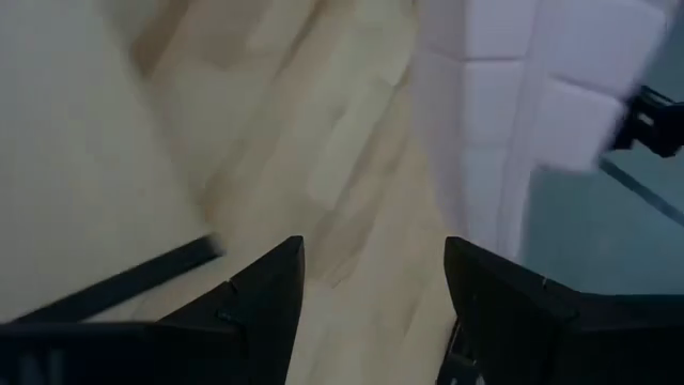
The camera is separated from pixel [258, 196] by 0.386 m.
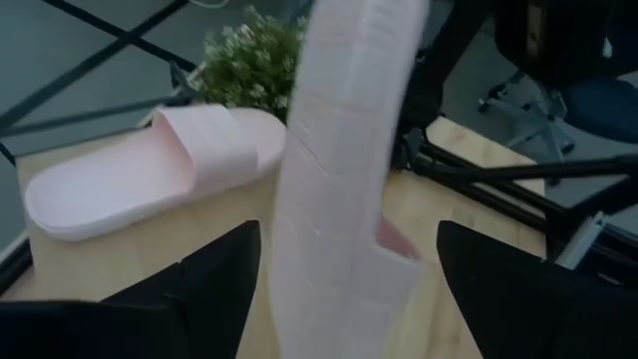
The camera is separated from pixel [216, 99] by 0.420 m.
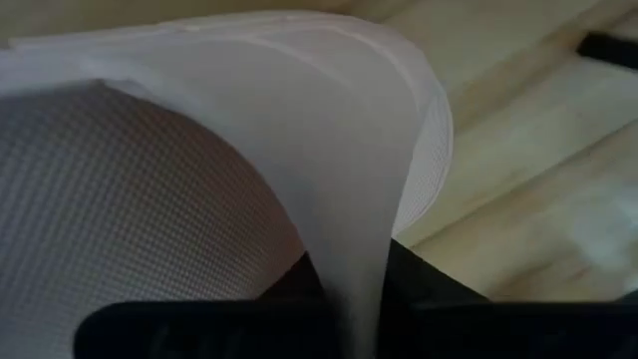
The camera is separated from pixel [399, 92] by 0.134 m.
